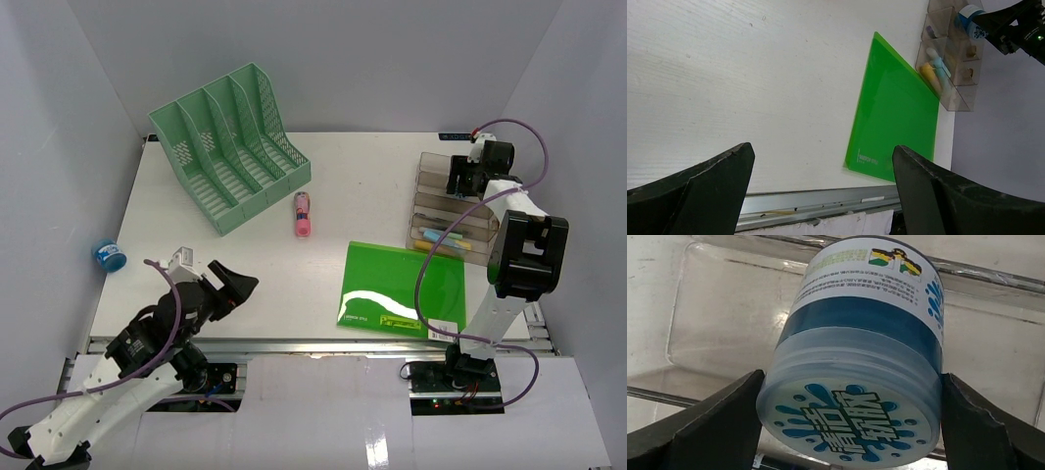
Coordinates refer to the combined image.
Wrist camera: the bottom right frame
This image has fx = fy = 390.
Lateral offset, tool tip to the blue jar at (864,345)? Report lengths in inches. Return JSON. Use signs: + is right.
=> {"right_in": 0.2}
